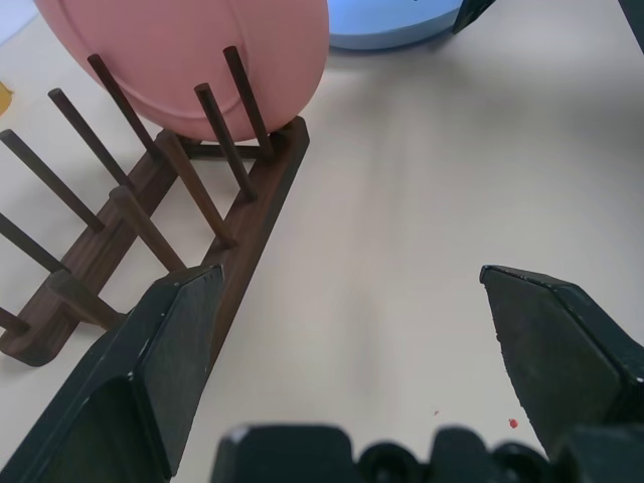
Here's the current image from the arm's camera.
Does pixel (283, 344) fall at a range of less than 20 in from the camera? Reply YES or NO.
YES.
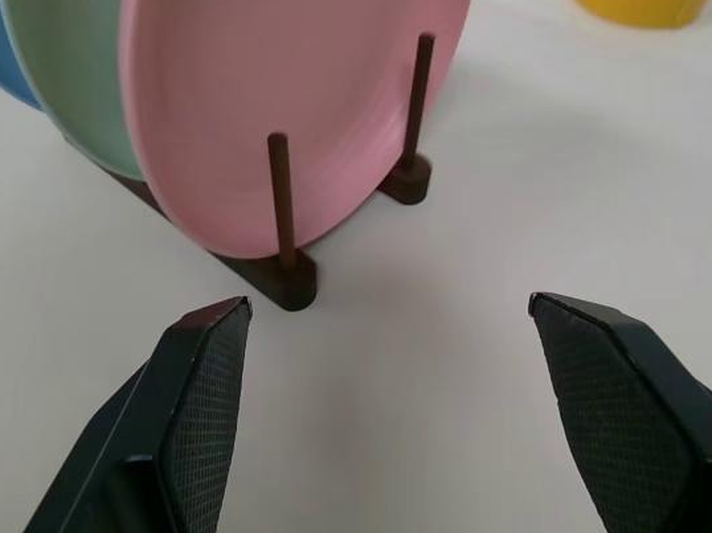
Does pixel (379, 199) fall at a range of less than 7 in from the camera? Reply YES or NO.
NO.
